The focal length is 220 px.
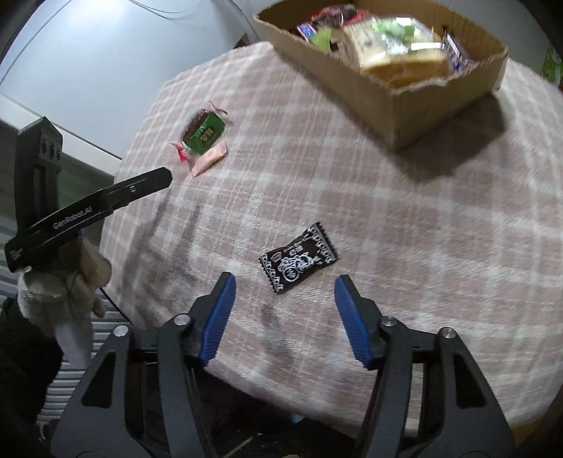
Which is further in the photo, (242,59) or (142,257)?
(242,59)

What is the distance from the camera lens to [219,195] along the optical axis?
0.197 metres

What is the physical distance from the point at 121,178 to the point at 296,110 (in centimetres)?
34.6

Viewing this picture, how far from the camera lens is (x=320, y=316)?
0.135 m

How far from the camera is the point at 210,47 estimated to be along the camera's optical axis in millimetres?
469

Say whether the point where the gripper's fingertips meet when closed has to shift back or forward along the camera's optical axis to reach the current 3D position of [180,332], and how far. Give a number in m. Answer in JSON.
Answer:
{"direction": "back", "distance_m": 0.063}

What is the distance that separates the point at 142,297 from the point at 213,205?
15.0cm

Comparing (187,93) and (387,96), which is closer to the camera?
(387,96)

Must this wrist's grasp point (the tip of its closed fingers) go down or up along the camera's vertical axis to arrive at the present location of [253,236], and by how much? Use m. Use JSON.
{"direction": "up", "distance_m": 0.026}

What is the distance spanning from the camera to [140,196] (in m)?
0.151

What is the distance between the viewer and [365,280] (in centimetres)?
12.9

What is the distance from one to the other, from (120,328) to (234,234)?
0.125m

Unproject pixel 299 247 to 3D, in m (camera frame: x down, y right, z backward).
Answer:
(0.017, 0.011, -0.145)

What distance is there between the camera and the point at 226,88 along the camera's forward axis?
0.249 m

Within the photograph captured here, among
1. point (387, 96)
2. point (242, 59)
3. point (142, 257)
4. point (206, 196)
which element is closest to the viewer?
point (387, 96)

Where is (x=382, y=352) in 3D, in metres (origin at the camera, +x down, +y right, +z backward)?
(0.046, 0.036, -0.061)

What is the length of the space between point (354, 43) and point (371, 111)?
3.44 inches

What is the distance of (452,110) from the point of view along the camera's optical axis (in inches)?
4.24

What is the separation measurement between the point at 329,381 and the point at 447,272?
10.7cm

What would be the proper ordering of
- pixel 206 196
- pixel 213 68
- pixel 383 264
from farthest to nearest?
pixel 213 68 > pixel 206 196 > pixel 383 264

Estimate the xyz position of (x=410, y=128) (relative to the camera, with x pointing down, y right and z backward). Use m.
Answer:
(-0.062, 0.084, -0.116)

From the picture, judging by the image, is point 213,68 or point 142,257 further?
point 213,68

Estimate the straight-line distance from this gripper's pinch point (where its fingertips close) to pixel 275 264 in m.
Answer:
0.022

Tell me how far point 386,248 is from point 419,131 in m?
0.087

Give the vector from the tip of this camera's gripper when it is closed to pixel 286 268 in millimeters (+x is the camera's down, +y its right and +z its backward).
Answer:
(-5, 1, -16)

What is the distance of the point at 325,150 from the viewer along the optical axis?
16.7 centimetres

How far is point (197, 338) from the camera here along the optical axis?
67mm
